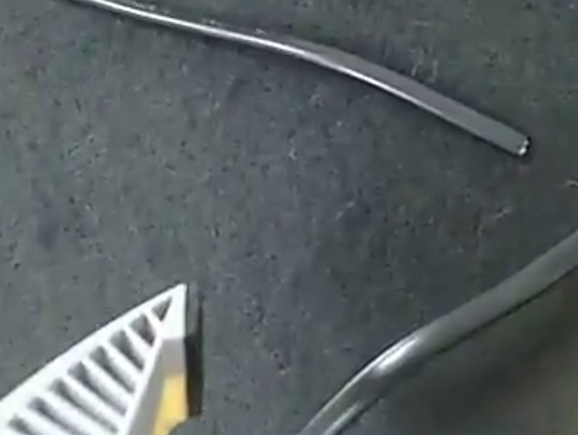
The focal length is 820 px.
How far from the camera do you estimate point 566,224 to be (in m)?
0.150

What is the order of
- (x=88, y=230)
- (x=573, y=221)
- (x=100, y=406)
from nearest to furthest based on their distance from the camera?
(x=100, y=406), (x=573, y=221), (x=88, y=230)

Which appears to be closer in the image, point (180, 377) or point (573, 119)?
point (180, 377)

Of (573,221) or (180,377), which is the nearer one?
(180,377)

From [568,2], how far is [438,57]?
0.025m

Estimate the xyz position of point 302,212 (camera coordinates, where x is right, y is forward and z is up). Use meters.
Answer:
(0.003, 0.162, 0.001)

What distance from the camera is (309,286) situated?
0.160 metres

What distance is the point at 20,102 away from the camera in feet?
0.591

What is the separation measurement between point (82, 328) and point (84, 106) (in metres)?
0.047

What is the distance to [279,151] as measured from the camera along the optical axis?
16.4 centimetres

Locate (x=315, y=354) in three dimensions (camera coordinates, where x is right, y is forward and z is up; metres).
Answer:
(0.005, 0.158, -0.026)

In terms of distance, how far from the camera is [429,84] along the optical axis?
15.9 cm

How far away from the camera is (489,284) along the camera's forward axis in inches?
5.97

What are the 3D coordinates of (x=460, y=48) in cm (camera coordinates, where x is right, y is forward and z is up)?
(3.3, 15.8, 3.2)

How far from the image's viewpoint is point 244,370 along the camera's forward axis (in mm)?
161

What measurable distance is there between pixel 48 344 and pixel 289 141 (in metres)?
0.066

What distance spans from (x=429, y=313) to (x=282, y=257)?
0.030 meters

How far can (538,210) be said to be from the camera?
5.96 inches

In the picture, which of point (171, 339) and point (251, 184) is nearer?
point (171, 339)

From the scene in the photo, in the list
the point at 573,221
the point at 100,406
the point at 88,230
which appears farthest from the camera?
the point at 88,230

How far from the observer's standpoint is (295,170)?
163 mm

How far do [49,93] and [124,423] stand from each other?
102mm

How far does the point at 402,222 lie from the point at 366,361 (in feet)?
0.087
